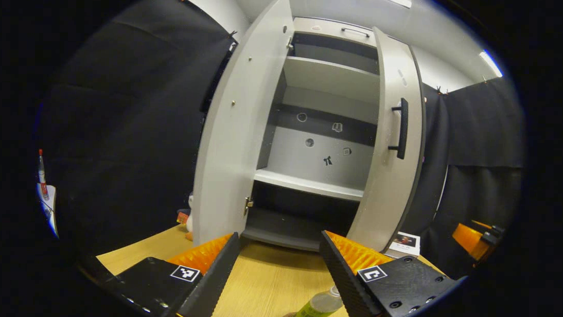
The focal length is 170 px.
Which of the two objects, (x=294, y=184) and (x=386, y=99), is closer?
(x=386, y=99)

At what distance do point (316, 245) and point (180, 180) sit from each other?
0.839m

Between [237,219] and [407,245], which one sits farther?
[407,245]

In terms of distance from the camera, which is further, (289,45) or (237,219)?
(289,45)

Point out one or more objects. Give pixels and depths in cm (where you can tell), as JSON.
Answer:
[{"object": "grey cabinet", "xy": [313, 155], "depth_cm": 68.7}, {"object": "small clear bottle", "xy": [319, 306]}]

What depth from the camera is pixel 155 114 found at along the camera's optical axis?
0.614 m

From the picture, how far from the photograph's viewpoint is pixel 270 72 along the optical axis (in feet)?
1.128

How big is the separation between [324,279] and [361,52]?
91.7cm

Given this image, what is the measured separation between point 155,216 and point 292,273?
796mm

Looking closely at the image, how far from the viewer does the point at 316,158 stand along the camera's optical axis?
2.251ft

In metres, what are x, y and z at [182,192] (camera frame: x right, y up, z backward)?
(-0.612, -0.232, -0.865)

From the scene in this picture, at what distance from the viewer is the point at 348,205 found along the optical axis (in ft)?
2.163

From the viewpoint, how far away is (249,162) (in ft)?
1.166

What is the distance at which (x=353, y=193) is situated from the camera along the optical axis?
444 millimetres

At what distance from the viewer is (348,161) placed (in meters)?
0.673

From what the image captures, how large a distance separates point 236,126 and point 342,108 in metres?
0.571

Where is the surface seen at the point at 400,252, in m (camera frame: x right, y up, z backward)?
(0.538, -0.475, -0.477)

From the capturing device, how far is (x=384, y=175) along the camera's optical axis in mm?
319
